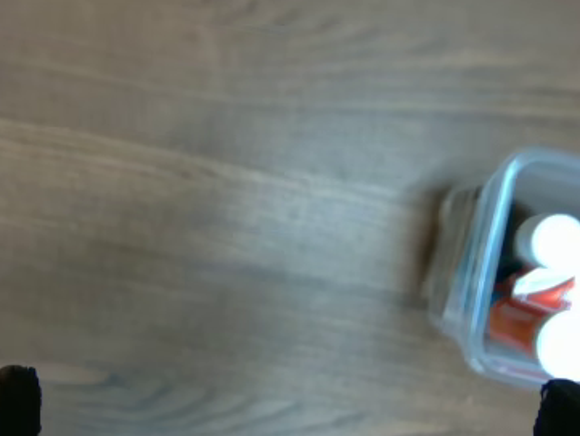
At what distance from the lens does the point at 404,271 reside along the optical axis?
15.23 inches

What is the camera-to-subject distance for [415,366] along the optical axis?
38.6 cm

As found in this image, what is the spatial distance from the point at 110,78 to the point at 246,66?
3.83 inches

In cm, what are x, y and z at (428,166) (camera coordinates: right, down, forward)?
(10.3, -3.8, 39.0)

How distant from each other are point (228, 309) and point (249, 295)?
18mm

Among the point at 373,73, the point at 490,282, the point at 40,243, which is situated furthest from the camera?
the point at 373,73

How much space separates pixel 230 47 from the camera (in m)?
0.377

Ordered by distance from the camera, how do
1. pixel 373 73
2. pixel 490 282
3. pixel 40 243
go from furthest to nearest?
pixel 373 73 → pixel 40 243 → pixel 490 282

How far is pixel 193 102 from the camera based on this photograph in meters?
0.374

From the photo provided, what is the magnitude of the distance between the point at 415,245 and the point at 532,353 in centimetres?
13.7

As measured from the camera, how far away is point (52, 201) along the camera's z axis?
363mm

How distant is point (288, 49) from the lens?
1.252 ft

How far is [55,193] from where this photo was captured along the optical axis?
0.363 meters

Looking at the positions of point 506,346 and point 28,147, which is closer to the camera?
point 506,346

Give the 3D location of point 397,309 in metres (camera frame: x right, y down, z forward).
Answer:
(0.079, 0.067, 0.386)

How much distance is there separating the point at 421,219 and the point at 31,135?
286mm

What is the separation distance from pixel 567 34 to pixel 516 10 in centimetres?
4.5

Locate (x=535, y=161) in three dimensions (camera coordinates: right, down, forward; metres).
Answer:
(0.138, -0.032, 0.294)

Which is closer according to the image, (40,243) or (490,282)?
(490,282)

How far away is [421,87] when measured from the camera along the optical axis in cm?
39.1

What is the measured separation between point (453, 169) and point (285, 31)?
0.162 m

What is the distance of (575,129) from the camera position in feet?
1.322

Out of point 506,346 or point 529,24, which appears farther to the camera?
point 529,24
